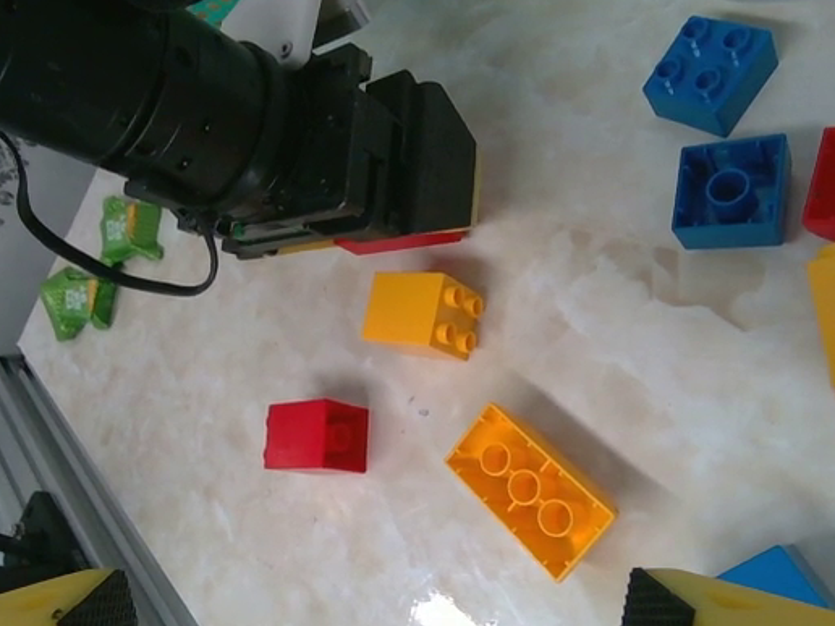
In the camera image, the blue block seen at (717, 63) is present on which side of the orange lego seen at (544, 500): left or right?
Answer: right
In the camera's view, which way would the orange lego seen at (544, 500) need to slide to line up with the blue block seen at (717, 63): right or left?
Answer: right
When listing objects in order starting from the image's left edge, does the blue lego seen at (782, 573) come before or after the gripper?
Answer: after
